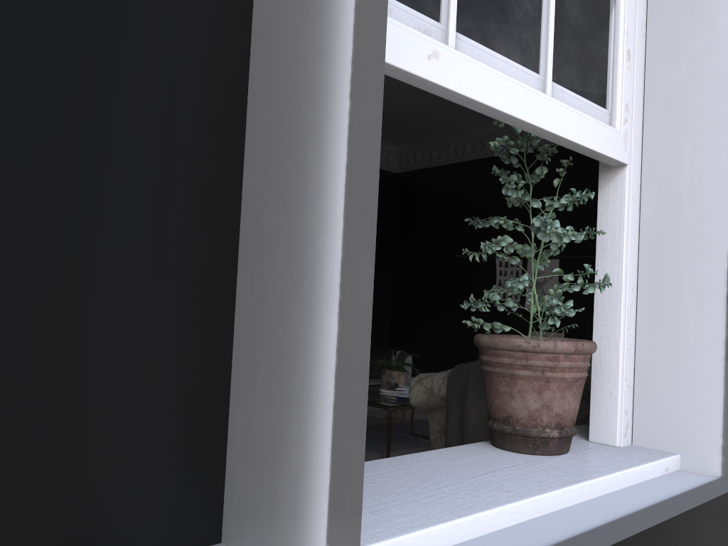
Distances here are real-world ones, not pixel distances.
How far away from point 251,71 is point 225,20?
9cm

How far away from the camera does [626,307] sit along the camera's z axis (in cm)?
207

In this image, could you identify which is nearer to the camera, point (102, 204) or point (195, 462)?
point (102, 204)

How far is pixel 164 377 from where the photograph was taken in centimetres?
99

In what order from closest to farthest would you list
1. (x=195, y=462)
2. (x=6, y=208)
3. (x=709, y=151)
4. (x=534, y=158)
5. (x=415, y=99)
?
(x=6, y=208) < (x=195, y=462) < (x=709, y=151) < (x=415, y=99) < (x=534, y=158)

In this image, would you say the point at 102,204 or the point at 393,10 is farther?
the point at 393,10

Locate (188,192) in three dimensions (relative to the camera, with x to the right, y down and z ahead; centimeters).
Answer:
(-28, -15, 102)

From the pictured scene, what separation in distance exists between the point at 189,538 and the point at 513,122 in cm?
127

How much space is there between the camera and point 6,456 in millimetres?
842

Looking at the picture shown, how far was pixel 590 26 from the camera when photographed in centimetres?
195

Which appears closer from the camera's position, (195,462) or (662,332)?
(195,462)

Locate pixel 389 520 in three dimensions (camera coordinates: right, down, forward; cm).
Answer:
(5, 45, 122)

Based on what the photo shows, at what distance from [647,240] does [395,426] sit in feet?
17.6

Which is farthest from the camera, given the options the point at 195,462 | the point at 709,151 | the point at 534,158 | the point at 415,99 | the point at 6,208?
the point at 534,158

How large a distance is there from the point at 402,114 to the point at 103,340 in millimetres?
7786

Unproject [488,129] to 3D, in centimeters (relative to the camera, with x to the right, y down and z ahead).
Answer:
(171, -215, 869)

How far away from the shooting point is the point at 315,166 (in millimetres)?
936

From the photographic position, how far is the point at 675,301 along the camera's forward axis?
6.65 ft

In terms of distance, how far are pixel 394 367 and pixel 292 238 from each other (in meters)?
4.93

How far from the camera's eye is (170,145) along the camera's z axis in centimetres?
100

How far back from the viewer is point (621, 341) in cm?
206

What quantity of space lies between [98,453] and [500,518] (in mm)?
835

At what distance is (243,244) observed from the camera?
107 cm
